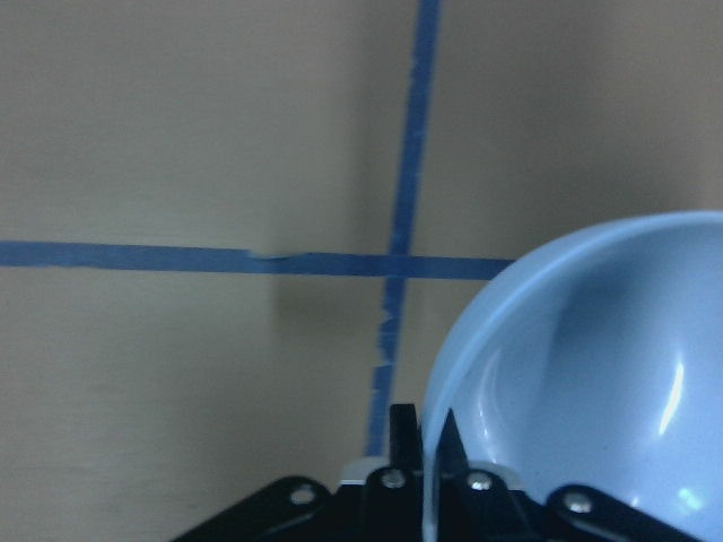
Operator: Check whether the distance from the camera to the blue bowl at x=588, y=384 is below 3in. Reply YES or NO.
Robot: NO
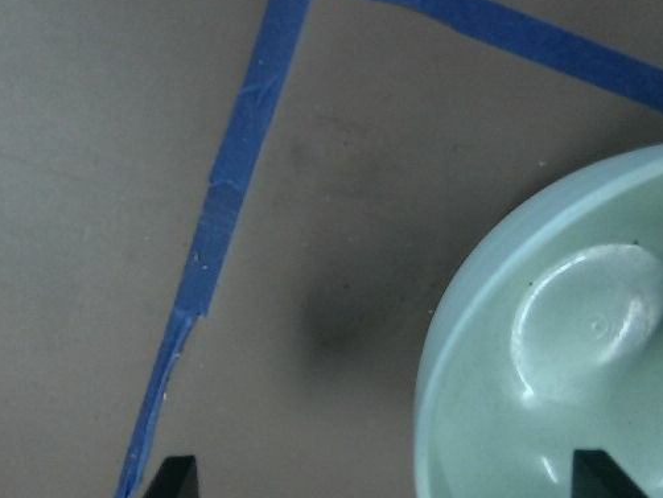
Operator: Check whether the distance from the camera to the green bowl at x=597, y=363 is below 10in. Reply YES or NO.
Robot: YES
